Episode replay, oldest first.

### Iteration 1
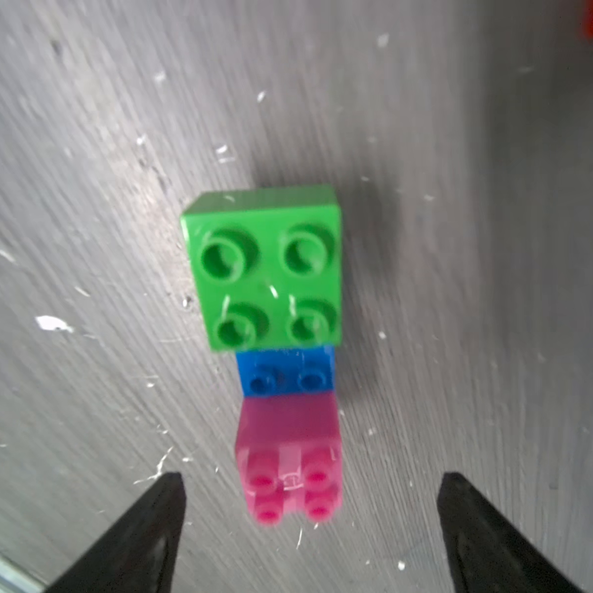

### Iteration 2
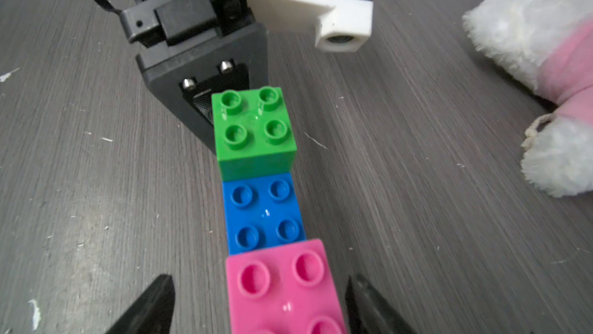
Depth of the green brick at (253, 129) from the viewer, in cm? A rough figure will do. ~10 cm
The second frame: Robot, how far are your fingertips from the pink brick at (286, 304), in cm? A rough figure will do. ~2 cm
